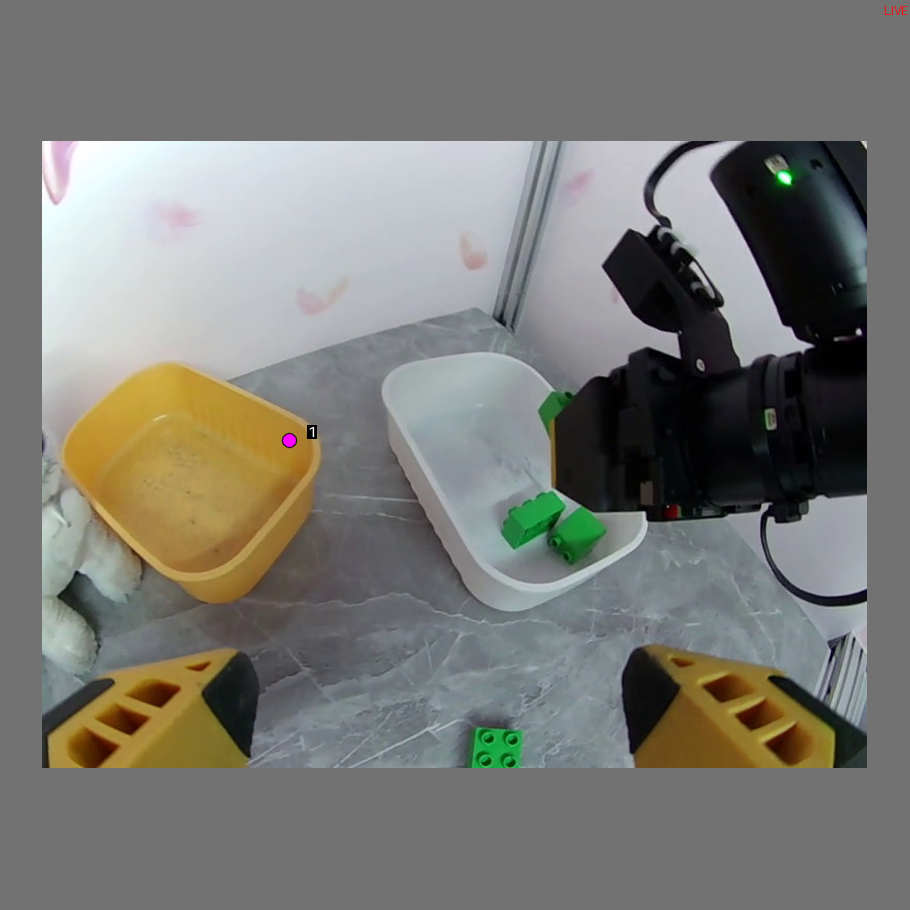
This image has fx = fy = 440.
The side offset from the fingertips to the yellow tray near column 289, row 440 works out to 13 cm to the left.
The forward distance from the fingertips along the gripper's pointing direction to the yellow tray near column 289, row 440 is 25 cm.
